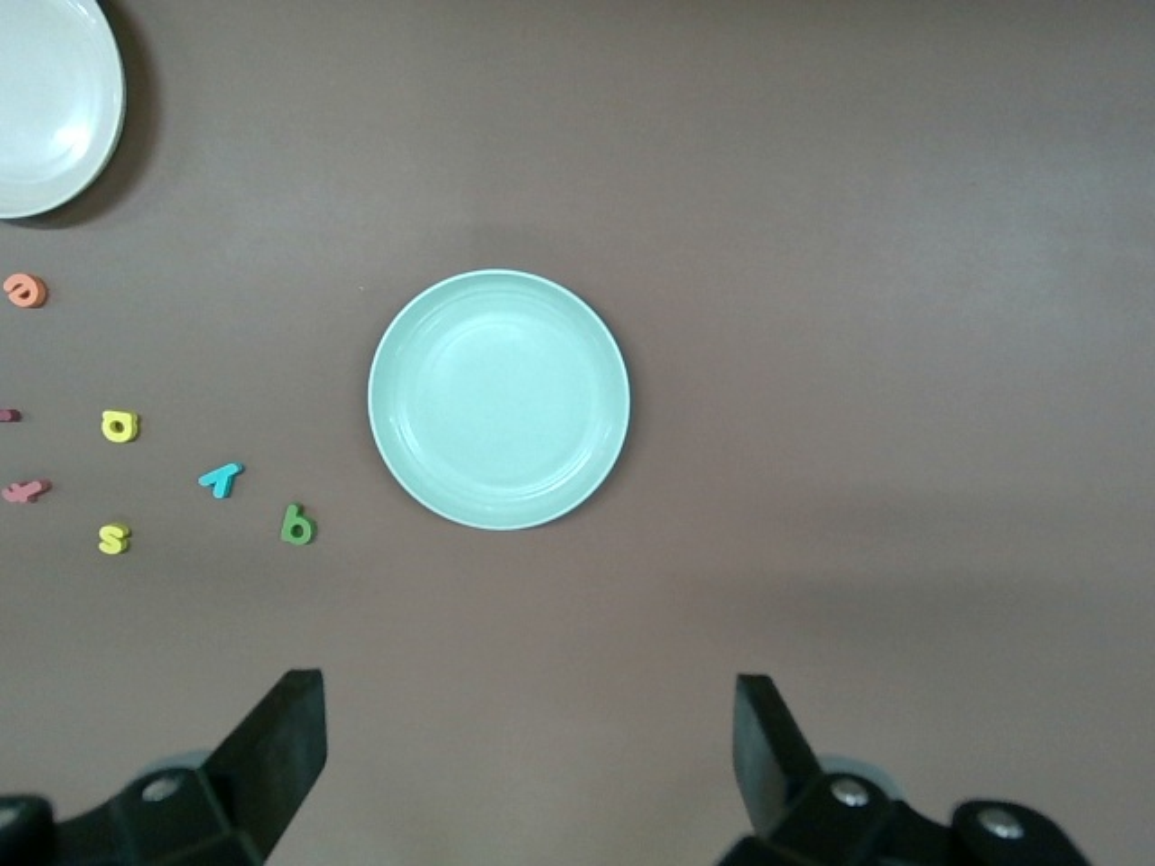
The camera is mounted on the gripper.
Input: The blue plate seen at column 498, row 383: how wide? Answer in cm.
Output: 19.8
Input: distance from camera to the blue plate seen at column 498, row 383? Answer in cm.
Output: 54.6
